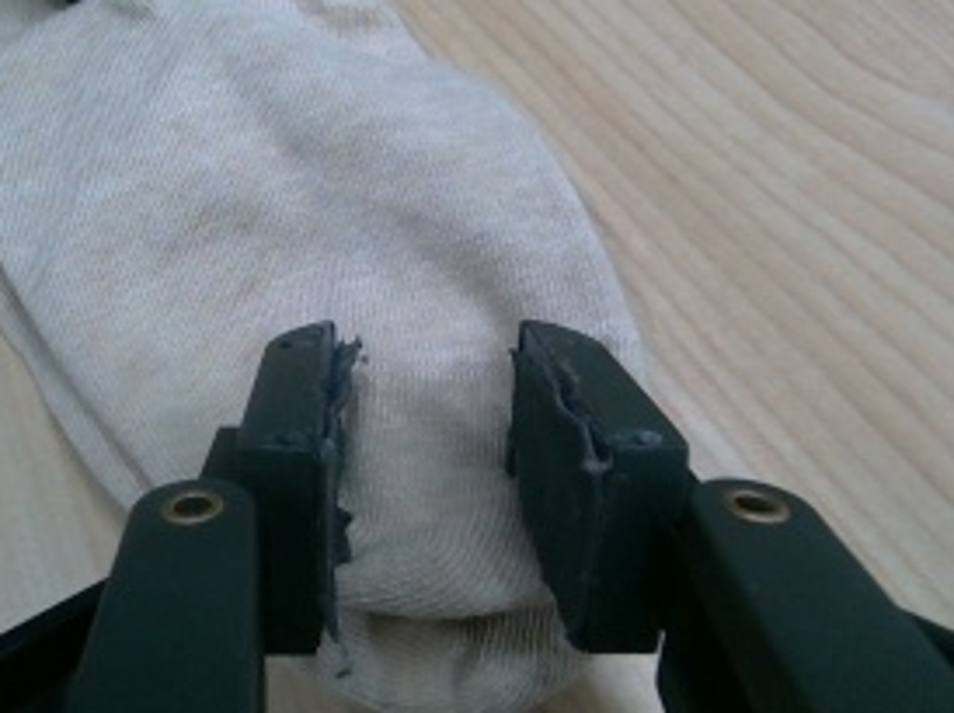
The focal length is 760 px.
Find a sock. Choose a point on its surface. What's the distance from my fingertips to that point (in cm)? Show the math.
Where the fingertips would meet: at (427, 391), depth ≈ 11.2 cm
Sock: at (207, 172), depth ≈ 11.6 cm
Forward = object depth − fingertip depth = 11.6 − 11.2 = 0.4 cm
Right of the fingertips ≈ -3.3 cm
Down from the fingertips ≈ -3.3 cm
Distance = √(forward² + right² + down²) = √(0.4² + (-3.3)² + (-3.3)²) = 4.7 cm
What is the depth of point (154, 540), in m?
0.06
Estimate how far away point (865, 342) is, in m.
0.12
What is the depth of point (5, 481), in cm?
11.9
